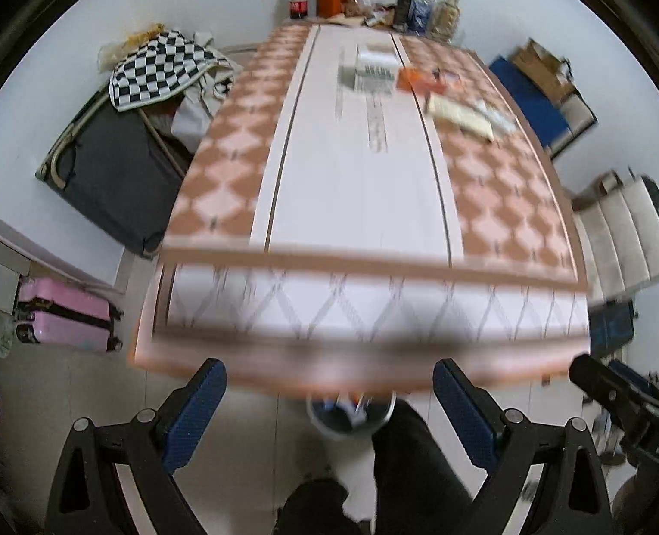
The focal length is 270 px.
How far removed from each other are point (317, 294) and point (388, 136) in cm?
28.4

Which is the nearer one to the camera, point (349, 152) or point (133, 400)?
point (349, 152)

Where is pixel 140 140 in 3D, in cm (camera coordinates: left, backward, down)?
(72.8, -75.2, -50.8)

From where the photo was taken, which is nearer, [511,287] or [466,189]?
[511,287]

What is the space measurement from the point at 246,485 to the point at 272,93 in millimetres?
1222

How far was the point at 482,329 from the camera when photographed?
275mm

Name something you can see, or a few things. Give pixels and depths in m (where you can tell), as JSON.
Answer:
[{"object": "pink suitcase", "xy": [63, 313]}, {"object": "checkered cloth", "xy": [162, 69]}, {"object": "long table", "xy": [361, 199], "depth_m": 0.334}]

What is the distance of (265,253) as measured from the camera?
0.299 metres

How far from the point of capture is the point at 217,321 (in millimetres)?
266

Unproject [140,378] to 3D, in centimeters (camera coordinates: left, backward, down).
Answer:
(81.3, -84.7, 45.9)

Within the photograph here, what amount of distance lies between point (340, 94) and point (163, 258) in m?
0.416

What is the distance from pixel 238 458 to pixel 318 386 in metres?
0.858

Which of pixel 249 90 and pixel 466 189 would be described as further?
pixel 249 90

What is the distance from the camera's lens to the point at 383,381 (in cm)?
25.0

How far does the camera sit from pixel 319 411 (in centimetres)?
67.8

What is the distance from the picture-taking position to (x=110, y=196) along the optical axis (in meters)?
0.712

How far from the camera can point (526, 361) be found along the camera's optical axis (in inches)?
10.24

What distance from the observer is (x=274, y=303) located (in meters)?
0.277
